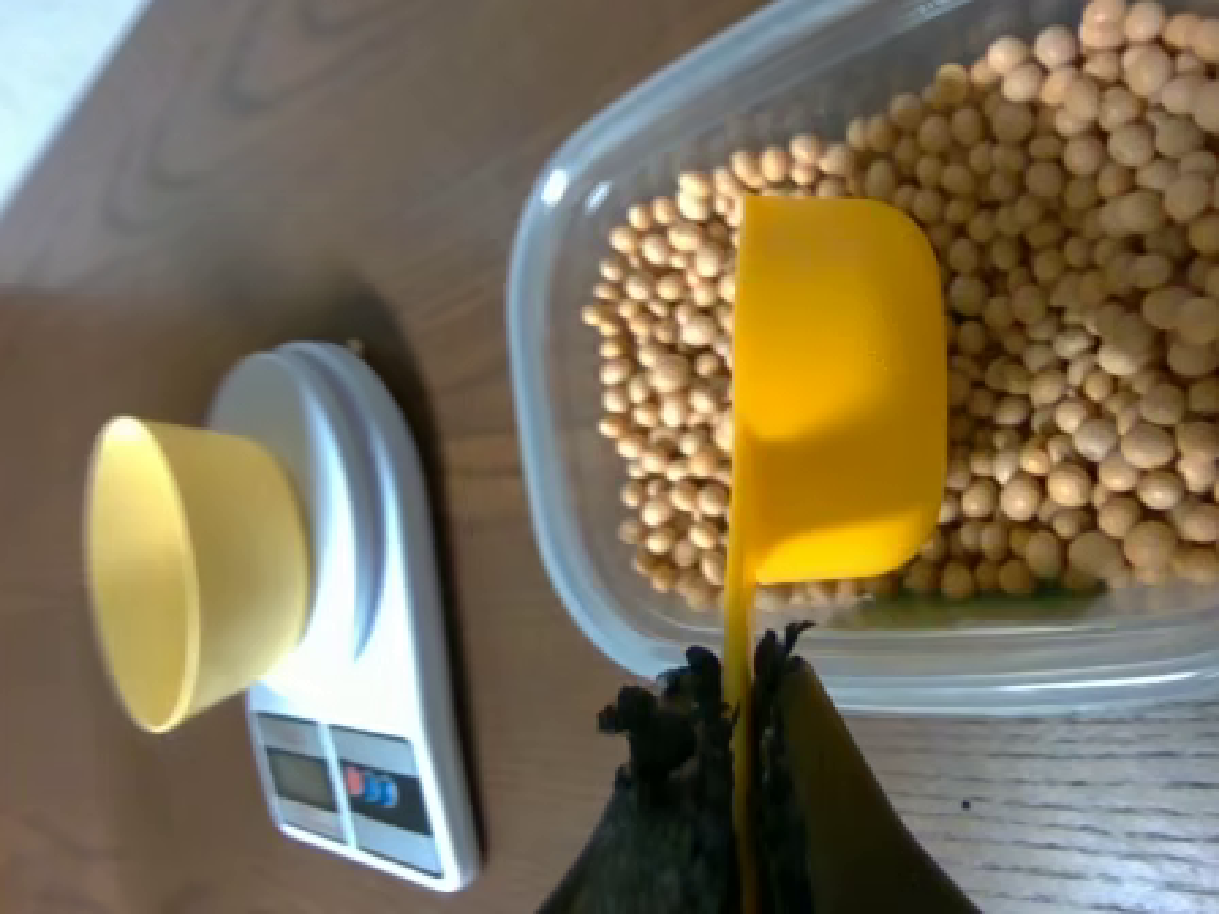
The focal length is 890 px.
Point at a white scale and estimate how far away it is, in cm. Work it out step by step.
Pixel: (352, 724)
Edges: (300, 345), (374, 865)
Size in the image = √((374 − 300)² + (865 − 345)²) = 525 px
True size ≈ 21.7 cm
Depth = focal length × true size / size in the image = 890 × 21.7 / 525 = 36.8 cm
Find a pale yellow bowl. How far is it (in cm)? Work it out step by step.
Pixel: (194, 529)
Edges: (197, 431), (197, 711)
Size in the image = 711 − 431 = 280 px
True size ≈ 10.1 cm
Depth = focal length × true size / size in the image = 890 × 10.1 / 280 = 32.1 cm
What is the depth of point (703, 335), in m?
0.189
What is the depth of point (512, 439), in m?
0.318
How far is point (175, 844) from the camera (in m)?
0.553
